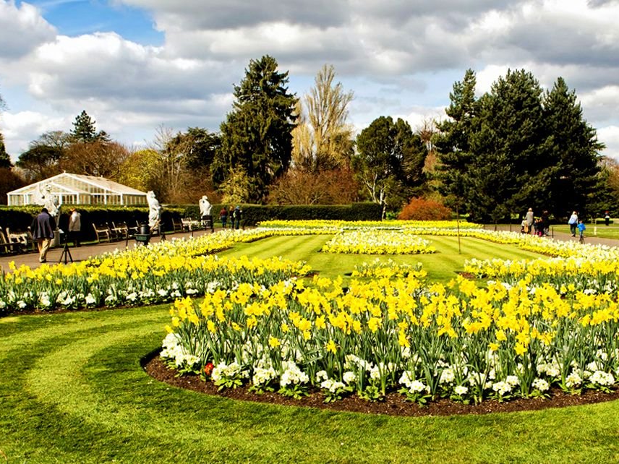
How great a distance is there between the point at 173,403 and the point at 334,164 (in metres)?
50.5

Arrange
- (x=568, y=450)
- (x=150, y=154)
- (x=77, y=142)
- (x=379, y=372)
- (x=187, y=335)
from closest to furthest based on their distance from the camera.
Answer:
(x=568, y=450) < (x=379, y=372) < (x=187, y=335) < (x=150, y=154) < (x=77, y=142)

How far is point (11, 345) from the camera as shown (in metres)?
6.98

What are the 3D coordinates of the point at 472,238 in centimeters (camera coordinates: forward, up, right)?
(2579, -25, 668)

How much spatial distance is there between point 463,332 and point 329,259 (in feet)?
35.4

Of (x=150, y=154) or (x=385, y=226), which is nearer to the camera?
(x=385, y=226)

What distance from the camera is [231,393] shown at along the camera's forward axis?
5063mm

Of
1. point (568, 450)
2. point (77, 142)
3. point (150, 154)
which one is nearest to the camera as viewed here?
point (568, 450)

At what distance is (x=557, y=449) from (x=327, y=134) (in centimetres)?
5234

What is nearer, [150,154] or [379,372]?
[379,372]

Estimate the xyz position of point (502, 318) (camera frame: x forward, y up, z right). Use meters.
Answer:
(4.85, -0.67, 1.49)

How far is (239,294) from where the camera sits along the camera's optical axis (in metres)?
6.03

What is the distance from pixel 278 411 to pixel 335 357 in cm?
60

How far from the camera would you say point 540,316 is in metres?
5.93

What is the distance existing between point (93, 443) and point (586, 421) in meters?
3.17

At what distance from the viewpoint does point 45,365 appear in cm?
615

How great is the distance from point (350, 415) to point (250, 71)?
51205 mm

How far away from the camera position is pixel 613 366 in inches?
189

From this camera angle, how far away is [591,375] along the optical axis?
4.70 meters

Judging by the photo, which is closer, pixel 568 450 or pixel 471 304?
pixel 568 450

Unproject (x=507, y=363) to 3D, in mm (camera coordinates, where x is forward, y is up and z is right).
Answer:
(4675, -990, 1483)

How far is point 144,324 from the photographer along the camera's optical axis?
8.07m

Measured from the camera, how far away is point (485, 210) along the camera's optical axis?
40625mm
